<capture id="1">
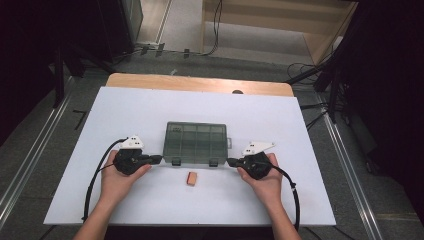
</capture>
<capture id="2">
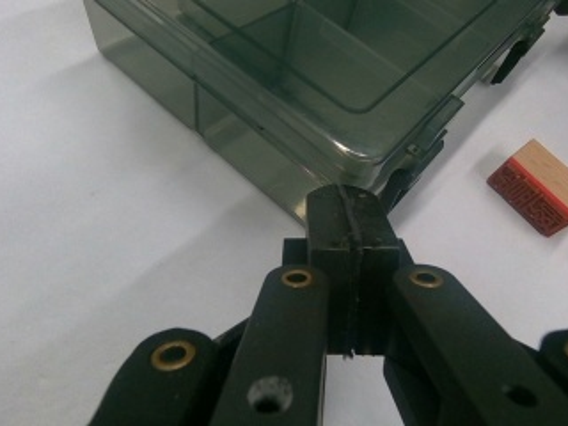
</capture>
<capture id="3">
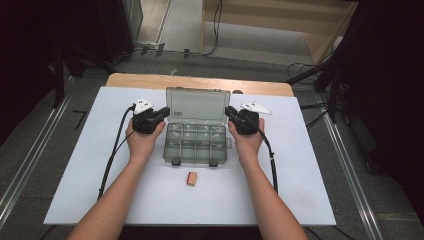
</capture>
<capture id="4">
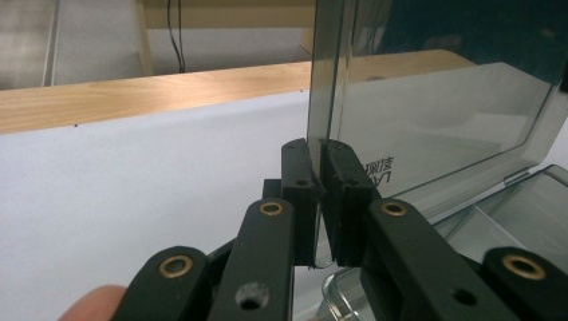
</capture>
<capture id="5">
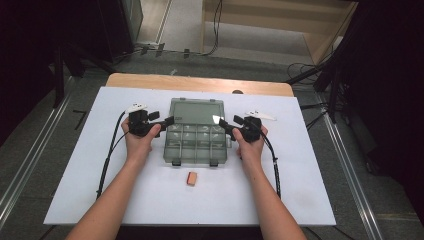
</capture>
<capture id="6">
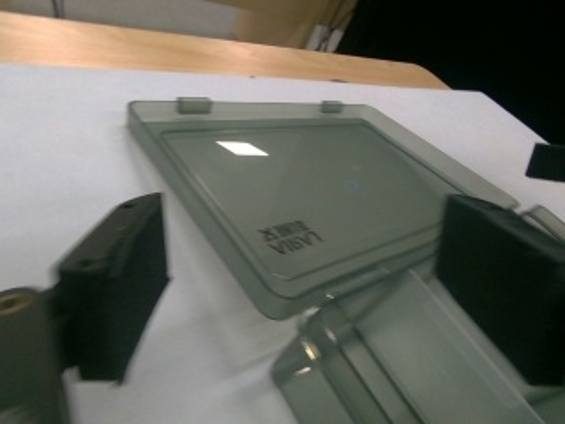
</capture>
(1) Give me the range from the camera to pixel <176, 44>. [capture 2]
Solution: About 0.118 m.
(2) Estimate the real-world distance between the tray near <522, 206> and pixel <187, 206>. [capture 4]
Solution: About 0.205 m.
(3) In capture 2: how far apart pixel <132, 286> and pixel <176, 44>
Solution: About 0.075 m.
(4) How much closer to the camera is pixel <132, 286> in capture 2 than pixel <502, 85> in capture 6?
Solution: 0.838 m.
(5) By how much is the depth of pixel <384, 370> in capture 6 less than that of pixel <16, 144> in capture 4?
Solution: 0.041 m.
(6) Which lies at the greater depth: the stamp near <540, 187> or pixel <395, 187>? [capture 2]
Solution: The stamp near <540, 187>.
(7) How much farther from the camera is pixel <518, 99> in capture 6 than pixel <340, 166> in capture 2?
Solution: 0.825 m.
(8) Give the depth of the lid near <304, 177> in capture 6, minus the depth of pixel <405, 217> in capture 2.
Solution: 0.075 m.
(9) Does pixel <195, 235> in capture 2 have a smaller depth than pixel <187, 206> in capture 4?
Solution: Yes.
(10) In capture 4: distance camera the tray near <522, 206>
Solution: About 0.176 m.
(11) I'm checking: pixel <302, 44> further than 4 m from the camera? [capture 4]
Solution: No.
